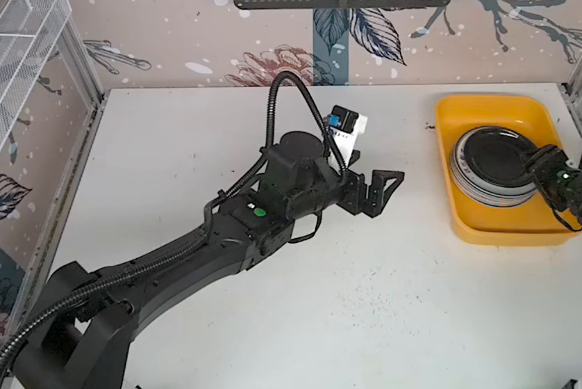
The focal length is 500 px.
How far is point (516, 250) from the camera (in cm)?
96.6
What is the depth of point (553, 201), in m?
0.890
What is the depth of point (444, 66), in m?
1.222
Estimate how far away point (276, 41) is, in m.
1.173
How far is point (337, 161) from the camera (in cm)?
67.6
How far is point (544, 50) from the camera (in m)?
1.194
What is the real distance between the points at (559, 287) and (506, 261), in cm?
10.7
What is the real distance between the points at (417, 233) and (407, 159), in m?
0.182
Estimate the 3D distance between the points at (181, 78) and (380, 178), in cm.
71.0
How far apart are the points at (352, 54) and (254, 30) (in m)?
0.236
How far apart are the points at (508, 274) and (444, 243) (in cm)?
12.6
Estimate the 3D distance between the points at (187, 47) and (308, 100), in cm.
59.3
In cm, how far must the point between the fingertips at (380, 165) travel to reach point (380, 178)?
10.2
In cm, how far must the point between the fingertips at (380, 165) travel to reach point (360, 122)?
11.5
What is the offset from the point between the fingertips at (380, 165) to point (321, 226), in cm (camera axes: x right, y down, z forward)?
-9.5, 8.3, -6.9
